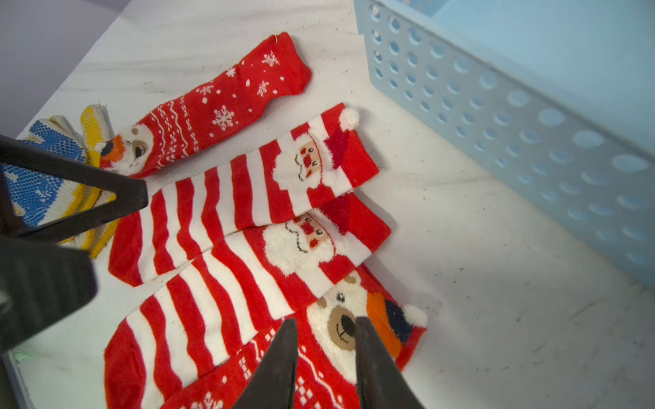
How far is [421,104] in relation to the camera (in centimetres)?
17.0

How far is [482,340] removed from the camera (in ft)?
0.46

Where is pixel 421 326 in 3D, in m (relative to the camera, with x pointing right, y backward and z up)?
(0.064, -0.148, -0.076)

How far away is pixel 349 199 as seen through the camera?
0.18 meters

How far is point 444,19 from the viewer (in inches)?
8.08

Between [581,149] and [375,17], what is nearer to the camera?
[581,149]

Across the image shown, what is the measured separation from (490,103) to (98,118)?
40.0 centimetres

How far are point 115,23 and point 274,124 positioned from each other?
35.1 cm

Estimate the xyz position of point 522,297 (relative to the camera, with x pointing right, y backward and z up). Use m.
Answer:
(0.123, -0.141, -0.056)

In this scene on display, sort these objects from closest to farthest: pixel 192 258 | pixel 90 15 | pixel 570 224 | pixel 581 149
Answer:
pixel 581 149 → pixel 570 224 → pixel 192 258 → pixel 90 15

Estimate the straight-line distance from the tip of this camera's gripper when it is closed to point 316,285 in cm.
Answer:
6.5

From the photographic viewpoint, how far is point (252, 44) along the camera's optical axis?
262 mm

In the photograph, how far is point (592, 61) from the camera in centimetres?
16.5

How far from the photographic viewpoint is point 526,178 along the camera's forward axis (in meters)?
0.14

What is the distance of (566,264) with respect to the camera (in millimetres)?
140

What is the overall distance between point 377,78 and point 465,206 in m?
0.12

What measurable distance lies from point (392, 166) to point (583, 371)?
6.06 inches

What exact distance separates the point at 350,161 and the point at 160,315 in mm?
200

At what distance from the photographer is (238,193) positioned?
0.658 feet

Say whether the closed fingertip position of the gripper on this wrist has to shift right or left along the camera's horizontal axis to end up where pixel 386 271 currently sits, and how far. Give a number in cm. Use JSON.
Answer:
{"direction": "right", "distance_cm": 4.4}

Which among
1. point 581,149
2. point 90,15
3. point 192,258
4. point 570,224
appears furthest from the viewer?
point 90,15

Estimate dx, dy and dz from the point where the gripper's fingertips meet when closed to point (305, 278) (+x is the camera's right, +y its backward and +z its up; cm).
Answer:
(-1.3, -6.8, -0.1)

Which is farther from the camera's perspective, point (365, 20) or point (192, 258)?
point (192, 258)

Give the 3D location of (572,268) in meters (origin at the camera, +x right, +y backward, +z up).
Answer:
(0.151, -0.139, -0.039)

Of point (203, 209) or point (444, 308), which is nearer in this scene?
point (444, 308)

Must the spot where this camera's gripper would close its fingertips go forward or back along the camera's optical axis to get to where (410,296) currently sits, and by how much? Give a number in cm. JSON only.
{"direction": "forward", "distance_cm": 6.0}

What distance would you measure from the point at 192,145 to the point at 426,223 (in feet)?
0.76
